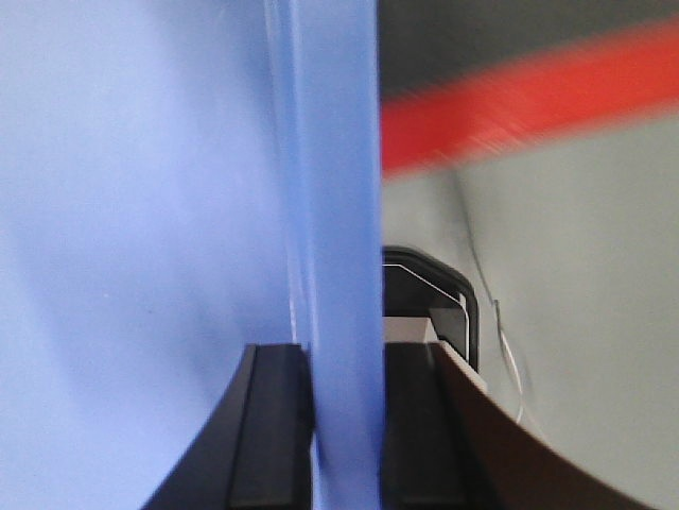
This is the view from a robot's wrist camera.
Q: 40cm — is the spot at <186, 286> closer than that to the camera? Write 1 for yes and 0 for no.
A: 1
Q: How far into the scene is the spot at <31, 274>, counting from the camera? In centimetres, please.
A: It's about 18.2cm away.
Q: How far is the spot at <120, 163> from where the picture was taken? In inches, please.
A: I'd say 6.8in.
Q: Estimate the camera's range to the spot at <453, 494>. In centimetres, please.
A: It's roughly 7.4cm from the lens.
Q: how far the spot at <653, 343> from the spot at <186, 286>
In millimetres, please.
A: The distance is about 978mm.
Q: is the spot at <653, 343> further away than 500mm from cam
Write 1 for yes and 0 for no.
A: 1
